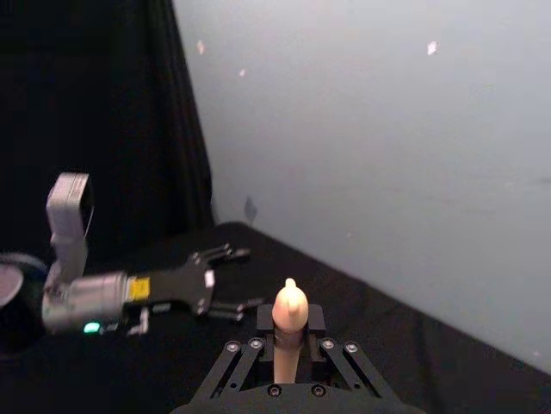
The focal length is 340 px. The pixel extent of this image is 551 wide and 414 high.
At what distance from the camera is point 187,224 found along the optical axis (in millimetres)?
1019

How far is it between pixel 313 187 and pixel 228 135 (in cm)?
32.0

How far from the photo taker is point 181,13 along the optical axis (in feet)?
2.877

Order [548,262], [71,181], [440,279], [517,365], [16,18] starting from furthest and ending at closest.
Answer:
[16,18] → [440,279] → [517,365] → [548,262] → [71,181]

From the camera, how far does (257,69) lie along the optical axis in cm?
67.8

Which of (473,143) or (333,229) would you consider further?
(333,229)

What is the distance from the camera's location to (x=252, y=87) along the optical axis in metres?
0.710

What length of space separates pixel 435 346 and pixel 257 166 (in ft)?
1.663

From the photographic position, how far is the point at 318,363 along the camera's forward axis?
0.429 feet

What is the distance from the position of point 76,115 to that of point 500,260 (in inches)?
36.23

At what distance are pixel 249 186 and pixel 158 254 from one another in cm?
26.8

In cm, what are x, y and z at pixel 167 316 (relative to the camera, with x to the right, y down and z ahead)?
(-17.3, 17.8, 55.0)

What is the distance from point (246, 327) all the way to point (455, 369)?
0.278 meters

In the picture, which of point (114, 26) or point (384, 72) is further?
point (114, 26)

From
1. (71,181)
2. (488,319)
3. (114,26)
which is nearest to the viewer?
(71,181)

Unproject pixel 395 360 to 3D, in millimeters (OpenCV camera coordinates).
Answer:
(150, 190, 416)

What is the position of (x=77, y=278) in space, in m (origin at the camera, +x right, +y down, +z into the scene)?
(-0.193, 0.070, 0.332)

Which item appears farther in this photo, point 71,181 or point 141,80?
point 141,80

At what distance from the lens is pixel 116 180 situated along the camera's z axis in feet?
3.004

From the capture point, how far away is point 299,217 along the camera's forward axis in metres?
0.703

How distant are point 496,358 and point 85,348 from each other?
551 millimetres

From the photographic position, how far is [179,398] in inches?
15.61

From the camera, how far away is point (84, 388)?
42.1 centimetres
